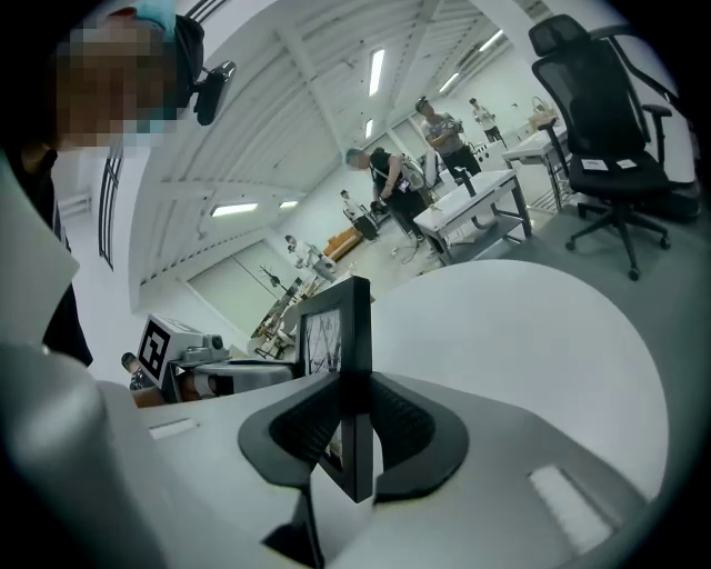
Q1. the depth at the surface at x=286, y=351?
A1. 3.56 meters

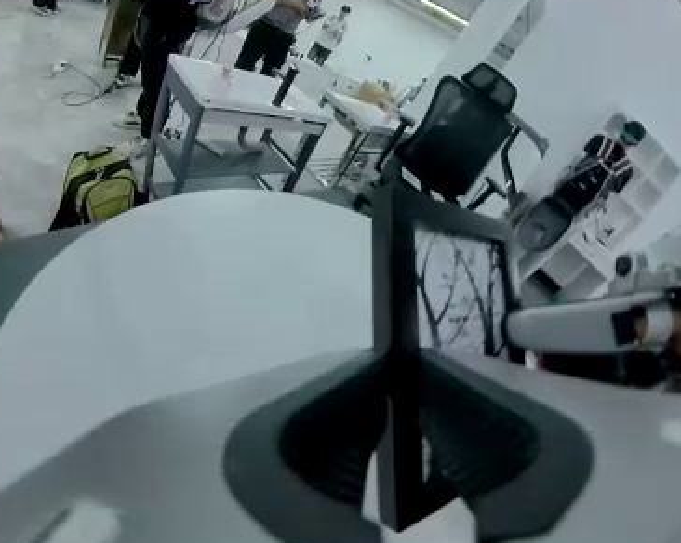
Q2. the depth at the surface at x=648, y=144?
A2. 1.50 meters

